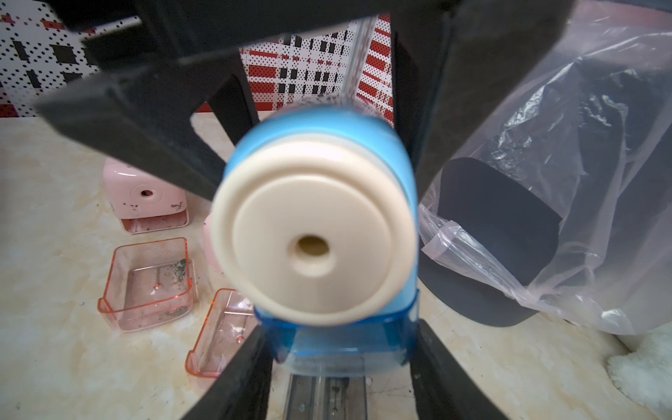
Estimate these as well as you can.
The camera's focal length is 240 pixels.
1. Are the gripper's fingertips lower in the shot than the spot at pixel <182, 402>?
No.
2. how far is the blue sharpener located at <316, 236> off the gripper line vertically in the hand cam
Just 5.6 centimeters up.
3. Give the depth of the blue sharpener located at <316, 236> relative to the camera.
5.7 centimeters, roughly.
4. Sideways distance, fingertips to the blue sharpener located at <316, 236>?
It's 0.6 centimeters to the left.
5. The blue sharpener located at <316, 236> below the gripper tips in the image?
No.
